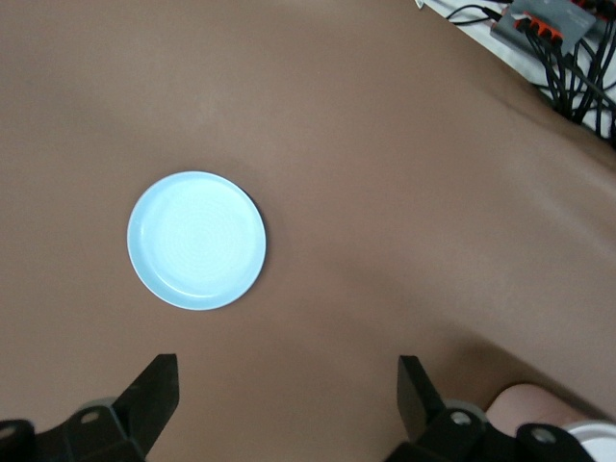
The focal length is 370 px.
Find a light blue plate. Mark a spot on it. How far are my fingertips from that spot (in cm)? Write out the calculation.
Where the fingertips would meet: pixel (287, 376), depth ≈ 16.4 cm
Light blue plate: pixel (195, 238), depth ≈ 50.8 cm
Forward = object depth - fingertip depth = 50.8 - 16.4 = 34.4 cm
Right of the fingertips ≈ -14.7 cm
Down from the fingertips ≈ -5.8 cm
Straight-line distance = sqrt(forward^2 + right^2 + down^2) = sqrt(34.4^2 + (-14.7)^2 + (-5.8)^2) = 37.9 cm
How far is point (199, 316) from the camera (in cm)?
52.5
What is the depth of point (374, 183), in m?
0.502
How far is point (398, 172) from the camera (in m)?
0.500
